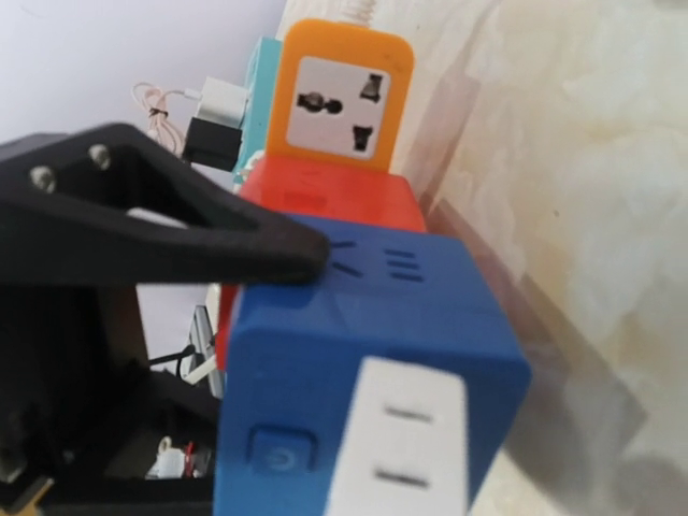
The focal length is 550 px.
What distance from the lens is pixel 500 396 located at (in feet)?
0.327

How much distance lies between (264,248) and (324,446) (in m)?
0.041

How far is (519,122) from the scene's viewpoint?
17.3 centimetres

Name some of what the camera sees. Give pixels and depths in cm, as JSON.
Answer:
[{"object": "red block", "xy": [333, 199], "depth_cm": 17.2}, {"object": "cube", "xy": [344, 323], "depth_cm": 10.0}]

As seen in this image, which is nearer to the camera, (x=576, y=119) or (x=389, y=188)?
(x=576, y=119)

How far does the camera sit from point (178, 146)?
1.545 ft

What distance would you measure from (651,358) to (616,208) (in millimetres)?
40

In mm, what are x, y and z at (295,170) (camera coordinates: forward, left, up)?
(193, 15, 31)

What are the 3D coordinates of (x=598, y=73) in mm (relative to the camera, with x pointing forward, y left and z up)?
(143, -74, 53)

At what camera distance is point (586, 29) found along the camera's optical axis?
0.150m

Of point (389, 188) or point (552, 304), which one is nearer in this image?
point (552, 304)

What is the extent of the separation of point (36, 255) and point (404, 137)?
0.184 m

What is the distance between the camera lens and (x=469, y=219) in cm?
19.0

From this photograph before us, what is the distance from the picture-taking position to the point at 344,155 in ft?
0.674

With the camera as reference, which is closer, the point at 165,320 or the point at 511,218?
the point at 511,218

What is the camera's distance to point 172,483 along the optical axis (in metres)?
0.138

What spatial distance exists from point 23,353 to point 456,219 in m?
0.147

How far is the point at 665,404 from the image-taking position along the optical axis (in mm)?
106
